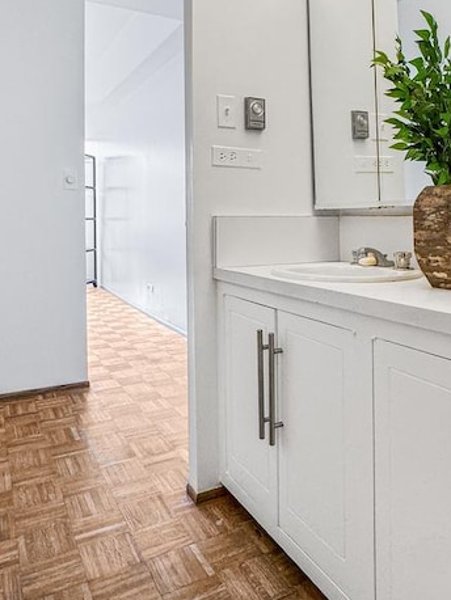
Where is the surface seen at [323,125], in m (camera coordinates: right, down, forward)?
(0.38, -0.69, 1.95)

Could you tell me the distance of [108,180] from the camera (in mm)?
7416

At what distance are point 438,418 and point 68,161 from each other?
2.70 m

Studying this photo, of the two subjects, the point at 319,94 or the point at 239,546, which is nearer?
the point at 239,546

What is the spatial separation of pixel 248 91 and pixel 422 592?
5.20 ft

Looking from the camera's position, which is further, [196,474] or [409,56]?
[196,474]

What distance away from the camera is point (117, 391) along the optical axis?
3147mm

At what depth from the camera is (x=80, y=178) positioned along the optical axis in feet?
10.2

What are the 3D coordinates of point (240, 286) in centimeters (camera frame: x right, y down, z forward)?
(5, -5, 168)

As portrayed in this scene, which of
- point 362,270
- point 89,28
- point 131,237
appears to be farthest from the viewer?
point 131,237

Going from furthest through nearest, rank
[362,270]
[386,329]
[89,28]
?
[89,28] → [362,270] → [386,329]

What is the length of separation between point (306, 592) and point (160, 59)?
4.37 metres

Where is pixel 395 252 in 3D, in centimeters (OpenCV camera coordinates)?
(61, -17, 180)

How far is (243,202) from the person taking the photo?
1.88 metres

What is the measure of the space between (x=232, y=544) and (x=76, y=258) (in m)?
1.98

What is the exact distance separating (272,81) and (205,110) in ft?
1.07

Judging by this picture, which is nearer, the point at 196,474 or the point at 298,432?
the point at 298,432

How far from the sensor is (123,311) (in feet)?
19.5

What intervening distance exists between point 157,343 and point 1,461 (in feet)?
6.50

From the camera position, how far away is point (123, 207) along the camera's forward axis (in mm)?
6558

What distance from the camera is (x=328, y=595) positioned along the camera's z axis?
4.39ft

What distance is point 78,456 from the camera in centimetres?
233

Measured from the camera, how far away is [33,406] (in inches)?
116
